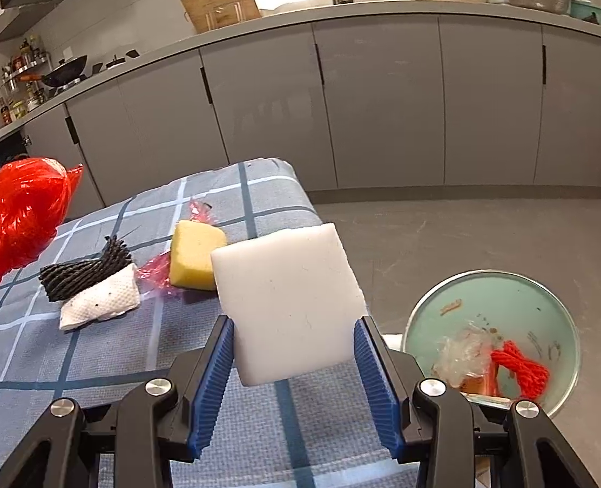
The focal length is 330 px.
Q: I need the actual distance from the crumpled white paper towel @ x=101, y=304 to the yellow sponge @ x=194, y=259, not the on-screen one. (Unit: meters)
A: 0.118 meters
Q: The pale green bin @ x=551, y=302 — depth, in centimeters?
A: 31.8 centimeters
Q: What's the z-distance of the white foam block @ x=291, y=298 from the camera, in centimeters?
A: 12.6 centimeters
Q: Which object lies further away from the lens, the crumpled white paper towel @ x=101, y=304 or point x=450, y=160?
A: point x=450, y=160
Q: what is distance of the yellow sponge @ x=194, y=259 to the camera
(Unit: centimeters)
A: 28.8 centimeters
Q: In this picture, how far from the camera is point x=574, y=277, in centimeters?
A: 80.2 centimeters
